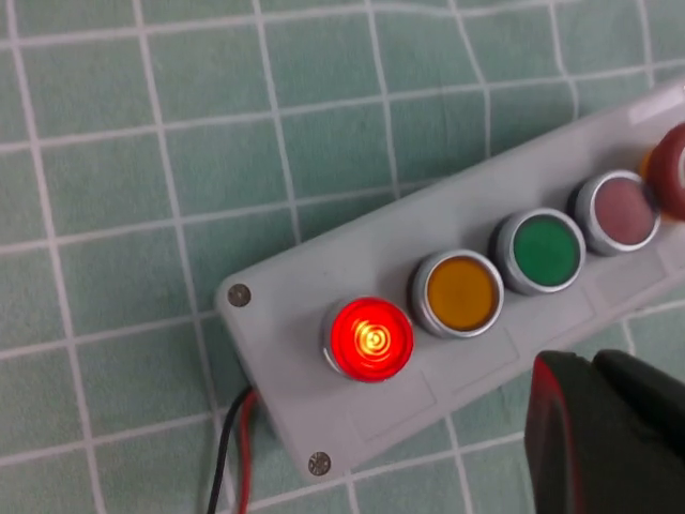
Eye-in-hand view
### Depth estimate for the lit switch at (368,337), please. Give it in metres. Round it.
Somewhere near 0.18 m.

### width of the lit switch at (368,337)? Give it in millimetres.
Close to 25 mm.

